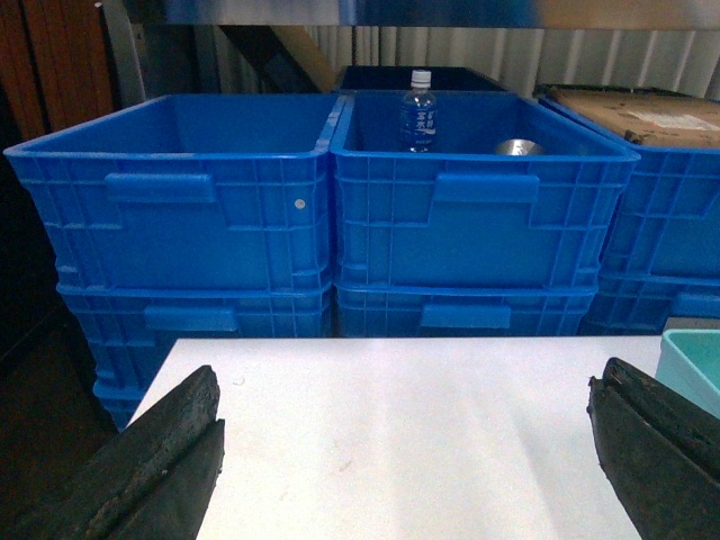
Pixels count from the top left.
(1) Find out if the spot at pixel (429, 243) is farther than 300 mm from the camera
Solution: Yes.
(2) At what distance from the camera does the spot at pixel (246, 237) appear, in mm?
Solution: 473 mm.
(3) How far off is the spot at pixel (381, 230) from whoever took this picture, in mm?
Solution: 490 mm.
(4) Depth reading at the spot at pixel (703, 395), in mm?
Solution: 319 mm.
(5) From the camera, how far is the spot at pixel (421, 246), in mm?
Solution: 500 mm.
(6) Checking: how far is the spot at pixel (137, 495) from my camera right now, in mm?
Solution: 71 mm.
